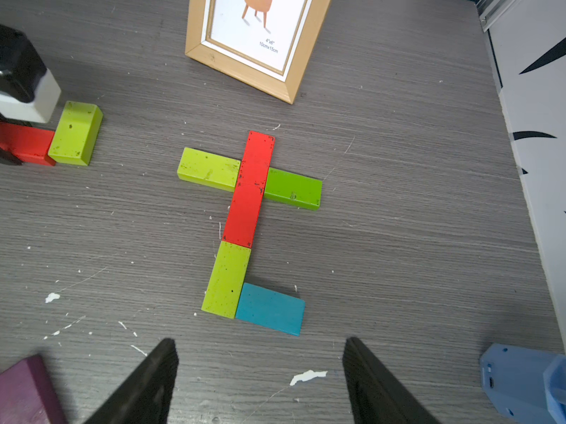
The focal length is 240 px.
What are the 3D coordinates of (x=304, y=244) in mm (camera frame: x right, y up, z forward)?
(20, -31, 242)

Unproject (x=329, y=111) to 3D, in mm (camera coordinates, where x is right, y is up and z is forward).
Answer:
(56, 115, 300)

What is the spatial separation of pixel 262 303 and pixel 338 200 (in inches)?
5.10

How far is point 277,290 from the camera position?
0.739ft

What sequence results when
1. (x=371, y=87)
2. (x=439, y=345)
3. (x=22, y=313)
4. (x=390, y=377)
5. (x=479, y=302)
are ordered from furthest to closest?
(x=371, y=87) > (x=479, y=302) > (x=439, y=345) > (x=22, y=313) > (x=390, y=377)

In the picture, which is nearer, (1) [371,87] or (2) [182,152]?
(2) [182,152]

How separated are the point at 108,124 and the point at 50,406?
238 millimetres

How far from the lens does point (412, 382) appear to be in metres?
0.223

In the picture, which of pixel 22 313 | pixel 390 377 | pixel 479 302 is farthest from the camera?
pixel 479 302

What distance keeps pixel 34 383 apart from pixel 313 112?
0.346m

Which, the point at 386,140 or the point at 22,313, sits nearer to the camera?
the point at 22,313

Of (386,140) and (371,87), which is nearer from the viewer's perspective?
(386,140)

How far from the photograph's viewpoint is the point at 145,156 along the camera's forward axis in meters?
0.240

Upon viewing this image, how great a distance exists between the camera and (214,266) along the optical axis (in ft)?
0.683

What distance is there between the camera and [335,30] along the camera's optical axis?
34.6cm

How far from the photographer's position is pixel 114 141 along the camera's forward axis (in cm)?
23.9

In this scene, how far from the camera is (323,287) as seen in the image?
0.765 ft

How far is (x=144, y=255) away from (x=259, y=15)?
25.4 centimetres

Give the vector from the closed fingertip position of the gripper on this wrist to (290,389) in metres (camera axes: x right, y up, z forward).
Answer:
(0.013, -0.090, 0.108)

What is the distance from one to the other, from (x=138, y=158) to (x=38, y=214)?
101mm

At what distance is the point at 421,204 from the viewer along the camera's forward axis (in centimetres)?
28.3

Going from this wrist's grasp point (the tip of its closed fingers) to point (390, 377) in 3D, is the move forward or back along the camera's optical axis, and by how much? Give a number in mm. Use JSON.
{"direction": "back", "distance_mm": 21}

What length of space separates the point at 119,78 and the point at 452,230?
1.352 feet

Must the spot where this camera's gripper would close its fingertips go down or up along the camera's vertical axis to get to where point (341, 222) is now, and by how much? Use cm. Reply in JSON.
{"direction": "up", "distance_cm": 4.1}

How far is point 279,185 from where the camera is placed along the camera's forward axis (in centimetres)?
24.3

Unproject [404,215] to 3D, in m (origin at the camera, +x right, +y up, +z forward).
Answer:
(0.133, -0.004, 0.274)

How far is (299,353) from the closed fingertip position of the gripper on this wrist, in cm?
13.7
